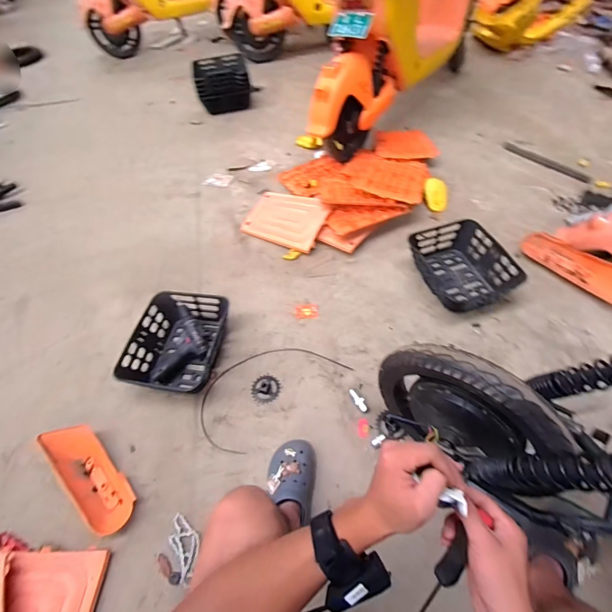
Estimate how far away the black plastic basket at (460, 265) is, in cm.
115.7
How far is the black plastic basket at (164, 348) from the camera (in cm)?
105.5
